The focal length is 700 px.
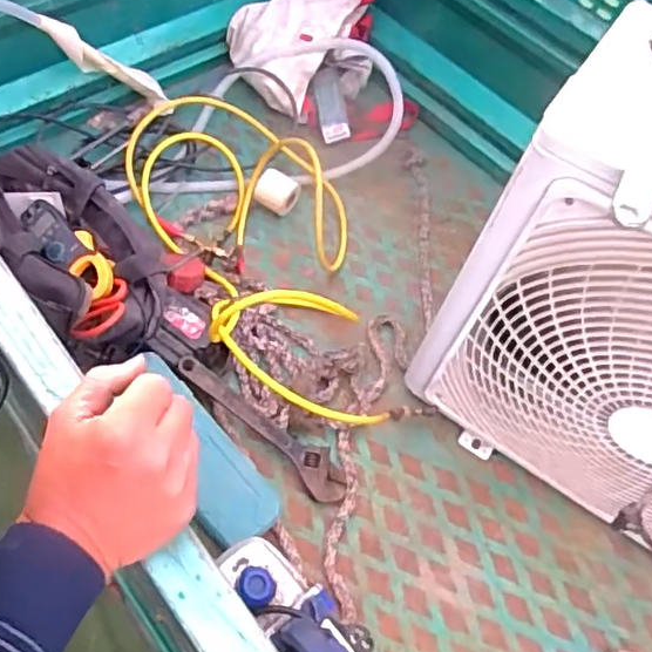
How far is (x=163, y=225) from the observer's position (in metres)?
1.187

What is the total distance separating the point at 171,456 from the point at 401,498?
0.649 meters

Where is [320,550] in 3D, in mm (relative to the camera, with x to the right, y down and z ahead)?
(-15, 300, 951)

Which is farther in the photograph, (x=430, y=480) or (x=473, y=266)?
(x=430, y=480)

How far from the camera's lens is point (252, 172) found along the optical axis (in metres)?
1.277

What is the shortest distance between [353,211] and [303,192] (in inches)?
3.96

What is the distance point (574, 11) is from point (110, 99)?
2.723 feet

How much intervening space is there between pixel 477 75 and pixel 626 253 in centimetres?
88.9

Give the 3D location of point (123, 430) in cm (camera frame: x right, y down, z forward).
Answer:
(-12.1, 6.1, 39.9)

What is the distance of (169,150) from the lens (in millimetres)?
1257

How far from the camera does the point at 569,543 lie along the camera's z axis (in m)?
1.035

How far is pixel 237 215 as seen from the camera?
1244 mm

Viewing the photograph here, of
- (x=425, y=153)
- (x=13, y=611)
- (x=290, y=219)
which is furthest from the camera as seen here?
(x=425, y=153)

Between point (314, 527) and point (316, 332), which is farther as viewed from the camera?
point (316, 332)

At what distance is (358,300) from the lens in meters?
1.176

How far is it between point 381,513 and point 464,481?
0.455 ft

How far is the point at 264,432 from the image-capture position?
994 mm

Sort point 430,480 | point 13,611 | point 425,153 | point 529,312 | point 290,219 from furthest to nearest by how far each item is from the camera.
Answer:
point 425,153 → point 290,219 → point 430,480 → point 529,312 → point 13,611

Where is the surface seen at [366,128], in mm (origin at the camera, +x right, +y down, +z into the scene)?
(71, -406, 1438)

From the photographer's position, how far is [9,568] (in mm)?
381

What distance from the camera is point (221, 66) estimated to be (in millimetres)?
1485

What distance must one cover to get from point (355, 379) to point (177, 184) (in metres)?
0.497

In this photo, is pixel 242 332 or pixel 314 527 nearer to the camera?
pixel 314 527
